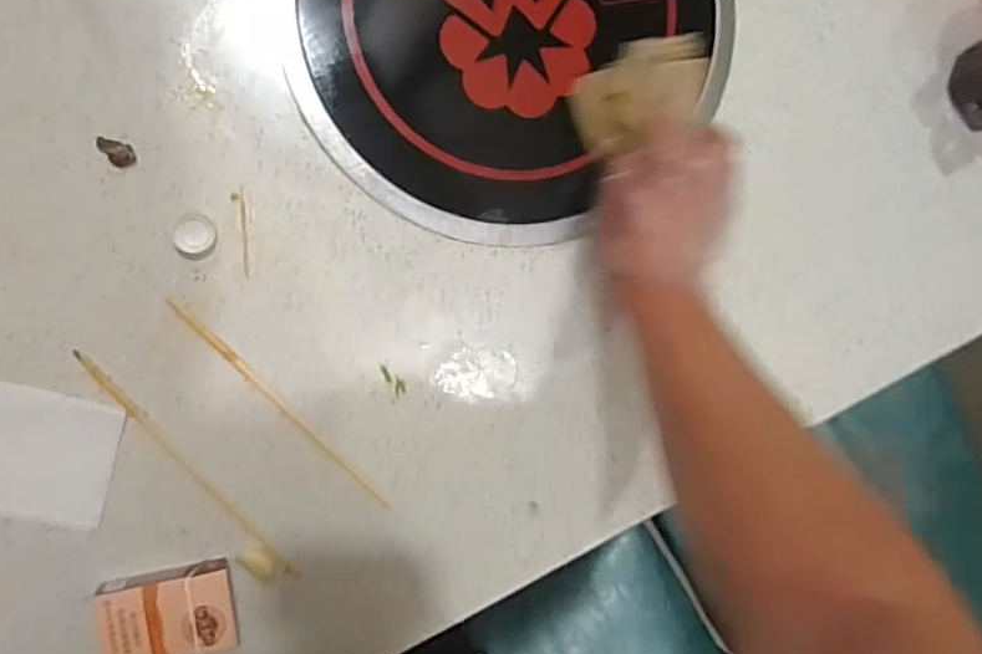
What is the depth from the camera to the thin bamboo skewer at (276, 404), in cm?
53.7
